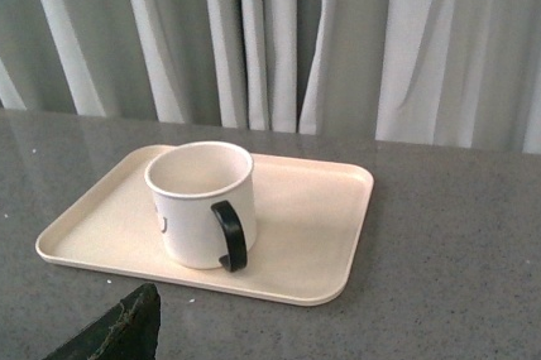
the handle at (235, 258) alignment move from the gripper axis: left: 86 millimetres, then down: 193 millimetres
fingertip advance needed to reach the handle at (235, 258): 261 millimetres
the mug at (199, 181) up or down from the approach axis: down
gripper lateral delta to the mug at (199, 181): left: 135 millimetres
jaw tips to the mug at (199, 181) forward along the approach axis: 354 millimetres
